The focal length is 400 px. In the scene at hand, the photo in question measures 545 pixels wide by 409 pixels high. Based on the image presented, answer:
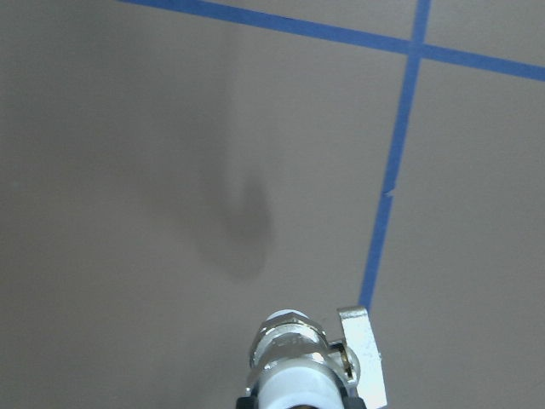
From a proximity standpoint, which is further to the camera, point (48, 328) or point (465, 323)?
point (465, 323)

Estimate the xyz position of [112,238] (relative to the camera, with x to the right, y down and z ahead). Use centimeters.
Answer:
(-11.4, 2.3, 28.3)

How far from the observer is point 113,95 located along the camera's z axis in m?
0.271

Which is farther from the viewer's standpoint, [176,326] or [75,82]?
[176,326]

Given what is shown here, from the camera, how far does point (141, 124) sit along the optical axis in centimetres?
27.5

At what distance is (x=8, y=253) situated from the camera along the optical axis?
27.4 cm

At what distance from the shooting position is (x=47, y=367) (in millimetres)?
284

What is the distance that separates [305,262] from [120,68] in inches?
7.30

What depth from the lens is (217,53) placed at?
0.889ft

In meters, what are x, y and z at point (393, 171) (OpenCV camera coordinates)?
(0.088, -0.025, 0.286)

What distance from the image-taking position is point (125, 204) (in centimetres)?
28.1

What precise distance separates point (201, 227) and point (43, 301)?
4.81 inches

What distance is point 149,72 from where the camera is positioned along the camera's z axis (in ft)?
0.886

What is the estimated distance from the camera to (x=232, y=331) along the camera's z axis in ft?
0.959

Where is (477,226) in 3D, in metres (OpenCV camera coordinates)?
(0.152, 0.015, 0.293)

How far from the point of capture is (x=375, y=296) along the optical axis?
294 mm

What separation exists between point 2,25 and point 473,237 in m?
0.358

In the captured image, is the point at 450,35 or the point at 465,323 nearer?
the point at 450,35

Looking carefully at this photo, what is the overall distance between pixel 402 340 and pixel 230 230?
15.5 cm

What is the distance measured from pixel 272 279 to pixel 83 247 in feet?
0.451

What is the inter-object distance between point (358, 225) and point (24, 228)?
0.235m
